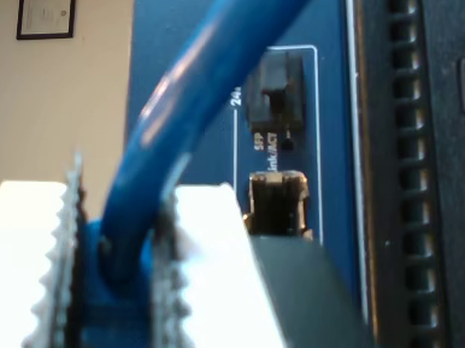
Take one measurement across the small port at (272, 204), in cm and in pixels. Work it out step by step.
Actual span ≈ 1.2 cm
Endpoints: (249, 204), (306, 204)
Span in the image = 306 - 249 = 57 px
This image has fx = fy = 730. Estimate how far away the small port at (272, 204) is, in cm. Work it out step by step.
Depth = focal length · actual span / span in the image = 730 · 1.2 / 57 = 15.4 cm
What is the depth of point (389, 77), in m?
0.151
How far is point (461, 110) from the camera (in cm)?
14.6
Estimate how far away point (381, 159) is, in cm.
14.6
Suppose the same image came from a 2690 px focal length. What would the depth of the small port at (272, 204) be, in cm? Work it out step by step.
Depth = focal length · actual span / span in the image = 2690 · 1.2 / 57 = 56.6 cm
